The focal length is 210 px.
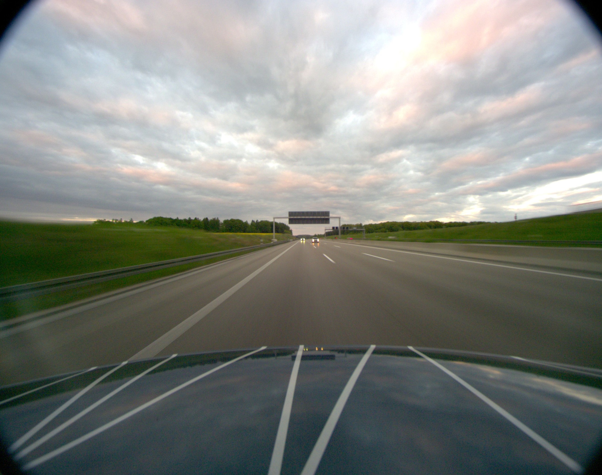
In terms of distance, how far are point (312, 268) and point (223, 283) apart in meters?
4.69

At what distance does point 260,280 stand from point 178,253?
28.6 ft

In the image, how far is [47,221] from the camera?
10.5m

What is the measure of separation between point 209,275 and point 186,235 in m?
10.6

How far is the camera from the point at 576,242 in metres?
21.8

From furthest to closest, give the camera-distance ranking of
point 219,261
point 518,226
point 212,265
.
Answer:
point 518,226 > point 219,261 > point 212,265

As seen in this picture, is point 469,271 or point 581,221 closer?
point 469,271

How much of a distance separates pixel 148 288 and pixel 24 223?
8528 millimetres

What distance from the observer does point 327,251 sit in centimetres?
2391

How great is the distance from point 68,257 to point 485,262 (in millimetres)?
19507

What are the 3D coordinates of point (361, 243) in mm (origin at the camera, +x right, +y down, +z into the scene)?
(10564, 673, 37473)

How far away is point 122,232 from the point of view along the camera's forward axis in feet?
41.9

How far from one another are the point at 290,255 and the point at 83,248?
13.6 meters

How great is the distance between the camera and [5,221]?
896 cm

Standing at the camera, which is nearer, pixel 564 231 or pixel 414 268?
pixel 414 268

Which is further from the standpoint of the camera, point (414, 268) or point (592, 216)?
point (592, 216)

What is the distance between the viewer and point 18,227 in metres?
8.81

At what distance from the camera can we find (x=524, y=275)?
7.98 m

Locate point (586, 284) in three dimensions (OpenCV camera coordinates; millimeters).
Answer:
(8818, 1367, 6556)

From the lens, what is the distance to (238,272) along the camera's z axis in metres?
10.5

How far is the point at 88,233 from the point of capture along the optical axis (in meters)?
10.7

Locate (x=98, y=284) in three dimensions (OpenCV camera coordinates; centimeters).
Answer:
(-550, 119, 570)

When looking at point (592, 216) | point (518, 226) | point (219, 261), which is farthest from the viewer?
point (518, 226)
